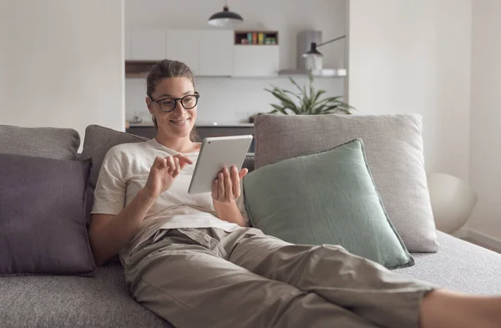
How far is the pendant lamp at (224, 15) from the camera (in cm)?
670.7
